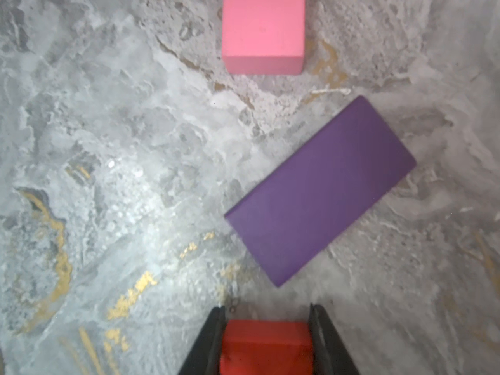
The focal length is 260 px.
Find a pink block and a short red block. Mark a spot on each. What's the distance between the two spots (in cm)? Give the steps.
Pink block: at (262, 5), depth ≈ 8.9 cm
Short red block: at (265, 360), depth ≈ 7.7 cm
Difference in the image plane ≈ 10.5 cm
Depth difference = 8.9 − 7.7 = 1.2 cm
Total distance = √(difference in the image plane² + depth difference²) = √(10.5² + 1.2²) = 10.6 cm
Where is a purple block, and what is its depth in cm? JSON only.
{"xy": [317, 190], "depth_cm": 8.5}
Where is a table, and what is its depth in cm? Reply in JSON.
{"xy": [72, 146], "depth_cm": 10.4}
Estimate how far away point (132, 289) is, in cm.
10.0
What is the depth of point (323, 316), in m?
0.09
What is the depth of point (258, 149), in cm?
10.1
